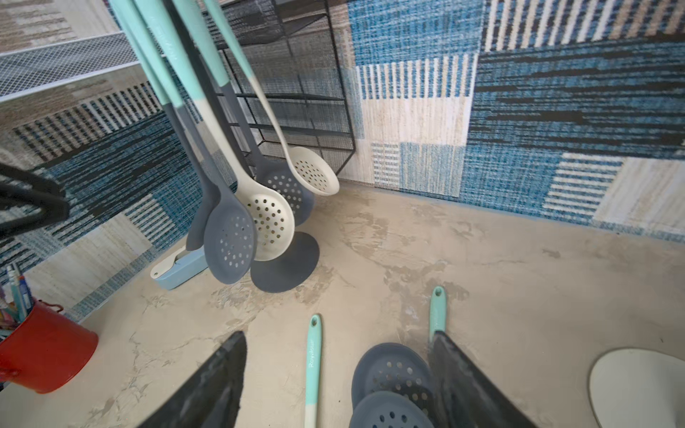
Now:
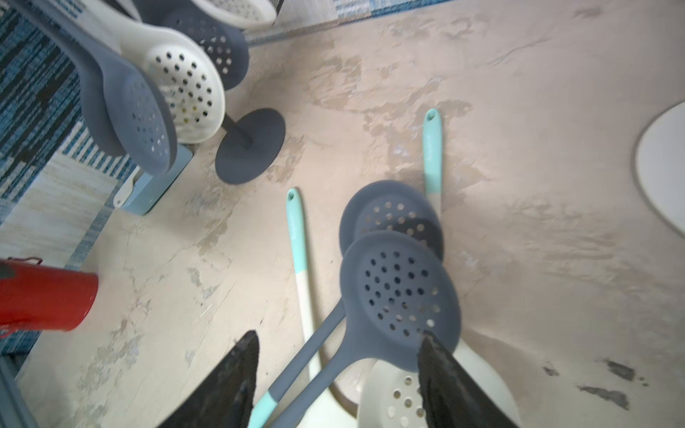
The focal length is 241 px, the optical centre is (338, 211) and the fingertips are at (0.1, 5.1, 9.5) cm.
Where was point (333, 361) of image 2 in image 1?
out of view
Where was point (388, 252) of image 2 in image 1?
[396, 413]
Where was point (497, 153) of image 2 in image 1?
[487, 342]
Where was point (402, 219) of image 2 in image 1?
[409, 382]
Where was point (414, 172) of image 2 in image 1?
[420, 336]
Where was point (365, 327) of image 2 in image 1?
out of view
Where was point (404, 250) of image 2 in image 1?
[411, 416]
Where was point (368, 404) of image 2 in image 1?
out of view
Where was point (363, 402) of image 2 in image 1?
out of view
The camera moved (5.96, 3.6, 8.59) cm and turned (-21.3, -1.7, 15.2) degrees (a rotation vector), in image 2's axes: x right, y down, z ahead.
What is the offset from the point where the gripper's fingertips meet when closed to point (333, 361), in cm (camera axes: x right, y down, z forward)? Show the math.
In image 1: out of view, so can't triangulate
Depth by eye ≈ 21.7 cm
Right of the camera ≈ -0.5 cm
Down from the camera ≈ 12.6 cm
Offset = (right, down, depth) − fingertips = (-0.5, 12.6, 21.7) − (0.1, 5.1, 9.5) = (-0.6, 7.5, 12.2) cm
If I closed now, would that point be between the fingertips? no
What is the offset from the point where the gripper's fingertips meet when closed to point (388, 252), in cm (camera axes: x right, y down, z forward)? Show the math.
In image 1: (396, 413)
Lens distortion: small
Without the rotation = (396, 413) rotated by (21.3, 1.7, -15.2) degrees = (424, 277)
Parallax in x = 424 − 388 = 36 px
Pixels from centre = 424 − 338 = 86 px
Depth = (focal length × move right − pixels from centre × move ahead) ÷ parallax = (241 × 5.96 − 86 × 8.59) ÷ 36 = (1436.36 − 738.74) ÷ 36 = 697.62 ÷ 36 = 19.4 cm
Right of the camera ≈ 4.0 cm
Down from the camera ≈ 3.1 cm
Offset = (right, down, depth) − fingertips = (4.0, 3.1, 19.4) − (0.1, 5.1, 9.5) = (3.9, -2.0, 9.9) cm
If I closed now, would that point be between the fingertips? no
